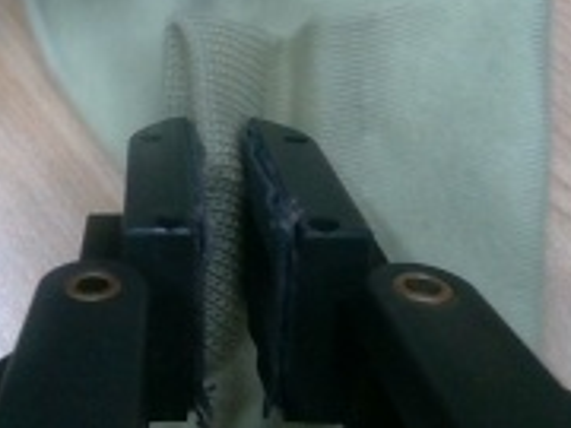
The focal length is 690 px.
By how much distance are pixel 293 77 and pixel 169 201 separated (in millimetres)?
34

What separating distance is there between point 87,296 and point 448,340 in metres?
0.03

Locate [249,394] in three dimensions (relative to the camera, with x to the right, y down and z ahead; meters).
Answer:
(-0.005, 0.023, 0.093)

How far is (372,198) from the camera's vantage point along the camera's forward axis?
99 millimetres

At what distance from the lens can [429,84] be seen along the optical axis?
0.10 m

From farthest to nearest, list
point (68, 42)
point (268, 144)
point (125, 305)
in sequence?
point (68, 42), point (268, 144), point (125, 305)

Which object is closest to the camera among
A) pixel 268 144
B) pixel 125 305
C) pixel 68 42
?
pixel 125 305

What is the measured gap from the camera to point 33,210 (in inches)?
4.43

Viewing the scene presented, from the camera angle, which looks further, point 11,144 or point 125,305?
point 11,144

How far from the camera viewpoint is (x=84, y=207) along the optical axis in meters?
0.11

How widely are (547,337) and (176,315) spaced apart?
63 millimetres

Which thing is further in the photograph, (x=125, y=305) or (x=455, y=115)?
(x=455, y=115)

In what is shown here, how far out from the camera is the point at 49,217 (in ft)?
0.37

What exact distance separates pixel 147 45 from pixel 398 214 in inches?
1.72

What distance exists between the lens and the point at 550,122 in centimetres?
11.1

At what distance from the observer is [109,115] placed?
10.2 centimetres

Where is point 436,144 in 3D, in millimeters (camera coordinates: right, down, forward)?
(20, -10, 100)

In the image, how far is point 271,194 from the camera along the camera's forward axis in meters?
0.08

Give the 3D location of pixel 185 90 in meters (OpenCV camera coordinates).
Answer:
(-0.014, -0.018, 0.098)

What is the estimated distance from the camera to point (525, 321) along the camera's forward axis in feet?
0.35

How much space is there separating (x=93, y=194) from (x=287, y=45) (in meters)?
0.04

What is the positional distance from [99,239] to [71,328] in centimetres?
2.1

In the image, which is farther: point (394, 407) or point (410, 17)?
point (410, 17)
